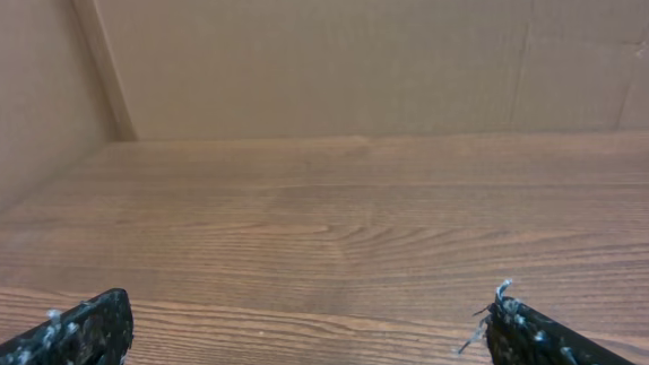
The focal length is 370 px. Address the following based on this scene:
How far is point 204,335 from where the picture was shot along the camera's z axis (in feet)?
0.980

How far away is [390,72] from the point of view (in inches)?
22.43

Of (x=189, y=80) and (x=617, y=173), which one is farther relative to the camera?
(x=189, y=80)

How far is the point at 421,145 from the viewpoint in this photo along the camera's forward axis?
57.0cm

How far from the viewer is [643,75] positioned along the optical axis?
20.41 inches

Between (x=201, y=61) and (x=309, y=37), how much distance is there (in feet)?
0.621

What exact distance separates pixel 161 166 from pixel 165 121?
0.122m

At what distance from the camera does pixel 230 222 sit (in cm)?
43.9

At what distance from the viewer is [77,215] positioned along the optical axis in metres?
0.484

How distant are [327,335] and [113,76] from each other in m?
0.615

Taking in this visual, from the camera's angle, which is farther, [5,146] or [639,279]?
[5,146]

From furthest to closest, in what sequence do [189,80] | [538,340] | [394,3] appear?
[189,80]
[394,3]
[538,340]

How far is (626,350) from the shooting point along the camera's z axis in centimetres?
25.7

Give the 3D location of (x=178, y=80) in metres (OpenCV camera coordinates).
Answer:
(-0.256, -0.178, 0.633)

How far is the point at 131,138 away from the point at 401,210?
0.563m

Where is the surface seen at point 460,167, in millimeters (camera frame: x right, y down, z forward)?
(183, -20, 498)

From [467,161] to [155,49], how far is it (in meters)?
0.533

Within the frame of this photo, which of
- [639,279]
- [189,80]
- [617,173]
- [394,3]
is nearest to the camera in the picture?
[639,279]

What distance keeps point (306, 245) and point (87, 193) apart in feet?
1.222

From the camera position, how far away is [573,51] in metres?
0.516

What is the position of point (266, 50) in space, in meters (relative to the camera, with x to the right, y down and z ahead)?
(-0.093, -0.211, 0.582)

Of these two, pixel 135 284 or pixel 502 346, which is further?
pixel 135 284

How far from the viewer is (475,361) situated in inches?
10.21
